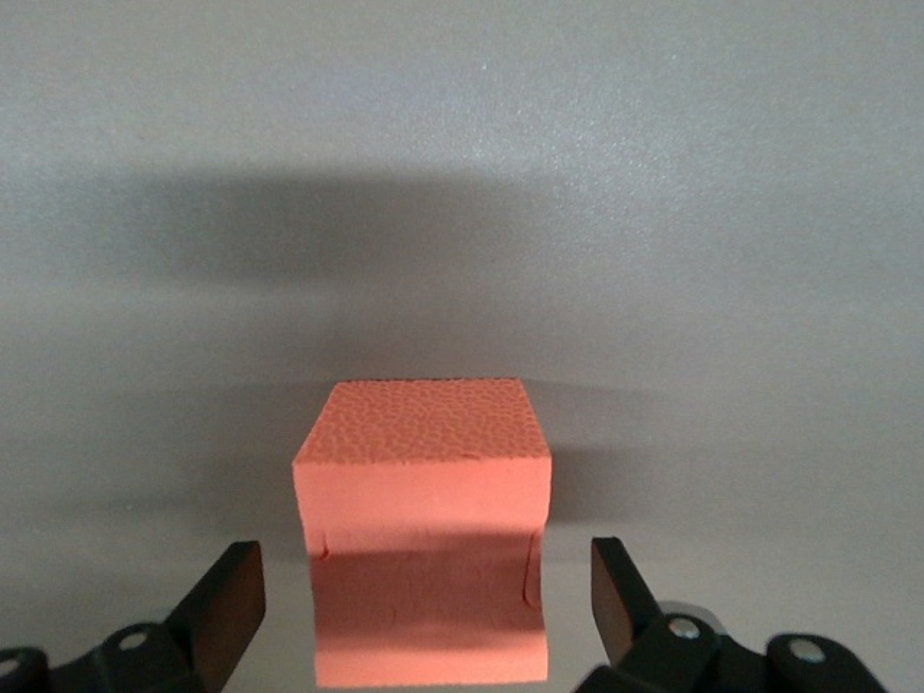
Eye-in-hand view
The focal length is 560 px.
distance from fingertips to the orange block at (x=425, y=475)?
4.8 cm

